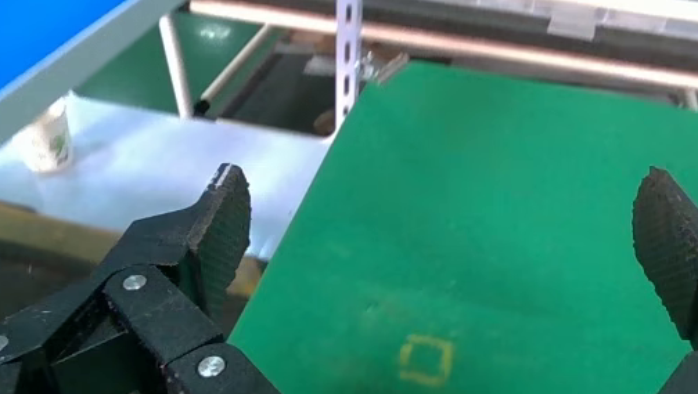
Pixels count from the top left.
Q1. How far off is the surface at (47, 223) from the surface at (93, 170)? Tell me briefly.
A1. Close to 4.6 inches.

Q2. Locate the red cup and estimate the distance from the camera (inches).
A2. No red cup in view, so I can't say.

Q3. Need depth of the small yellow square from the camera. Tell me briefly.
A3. About 19.0 inches.

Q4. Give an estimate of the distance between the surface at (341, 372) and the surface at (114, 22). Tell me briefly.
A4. ~12.2 inches

